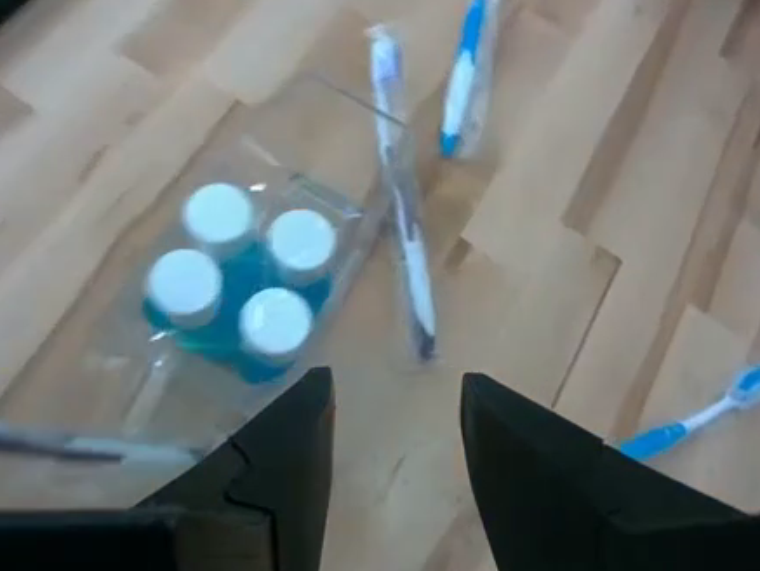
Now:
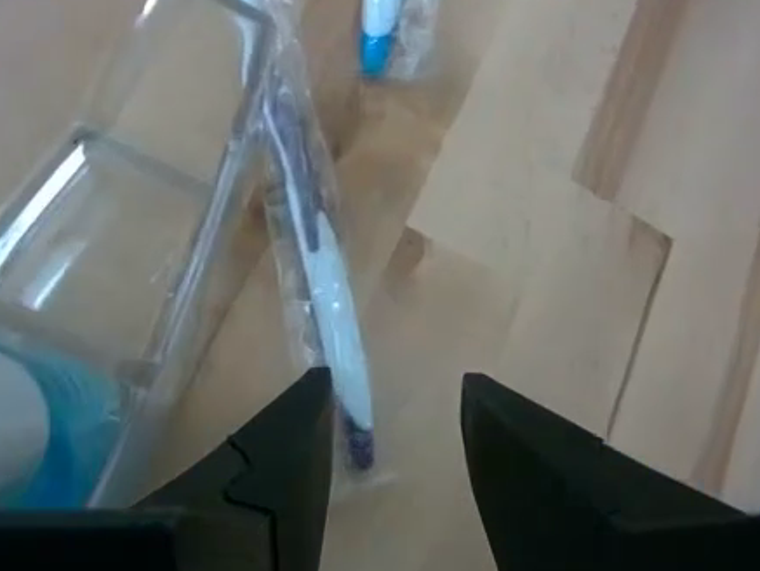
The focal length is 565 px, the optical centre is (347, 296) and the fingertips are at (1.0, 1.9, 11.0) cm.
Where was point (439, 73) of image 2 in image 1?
[484, 156]
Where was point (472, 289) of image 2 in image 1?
[494, 276]
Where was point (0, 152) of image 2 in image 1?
[254, 182]
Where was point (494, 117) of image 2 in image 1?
[515, 182]
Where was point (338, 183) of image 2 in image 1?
[425, 210]
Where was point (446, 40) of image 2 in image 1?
[489, 138]
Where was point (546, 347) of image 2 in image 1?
[533, 323]
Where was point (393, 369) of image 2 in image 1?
[447, 313]
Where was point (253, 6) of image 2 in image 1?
[388, 114]
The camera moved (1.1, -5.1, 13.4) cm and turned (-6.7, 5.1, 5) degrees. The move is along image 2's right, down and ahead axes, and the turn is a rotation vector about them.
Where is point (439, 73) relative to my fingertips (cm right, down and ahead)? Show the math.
In image 1: (484, 156)
Lens distortion: small
Without the rotation = (484, 156) rotated by (6.7, -5.1, -5) degrees = (420, 77)
Shift in x = 420 - 439 = -19 px
Pixels from centre = 420 - 347 = 73 px
Depth = (focal length * move right - pixels from centre * move ahead) / shift = (565 * 1.1 - 73 * 13.4) / (-19) = (621.5 - 978.2) / (-19) = -356.7 / (-19) = 18.8 cm
Right of the camera = (x - centre x) * depth / focal length = (439 - 347) * 18.8 / 565 = 3.1 cm
Down from the camera = (y - centre y) * depth / focal length = (73 - 296) * 18.8 / 565 = -7.4 cm
From the fingertips = (right, down, depth) - fingertips = (3.1, -7.4, 18.8) - (1.0, 1.9, 11.0) = (2.1, -9.3, 7.8) cm
Is that point where the fingertips would close? no
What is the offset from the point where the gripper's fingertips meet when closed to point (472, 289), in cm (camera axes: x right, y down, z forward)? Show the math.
In image 1: (494, 276)
Lens distortion: small
Without the rotation = (494, 276) rotated by (6.7, -5.1, -5) degrees = (438, 200)
Shift in y = 200 - 289 = -89 px
Pixels from centre = 200 - 296 = -96 px
Depth = (focal length * move down - pixels from centre * move ahead) / shift = (565 * (-5.1) - (-96) * 13.4) / (-89) = (-2881.5 - (-1286.4)) / (-89) = -1595.1 / (-89) = 17.9 cm
Right of the camera = (x - centre x) * depth / focal length = (472 - 347) * 17.9 / 565 = 4.0 cm
Down from the camera = (y - centre y) * depth / focal length = (289 - 296) * 17.9 / 565 = -0.2 cm
From the fingertips = (right, down, depth) - fingertips = (4.0, -0.2, 17.9) - (1.0, 1.9, 11.0) = (3.0, -2.1, 6.9) cm
Is that point where the fingertips would close? no
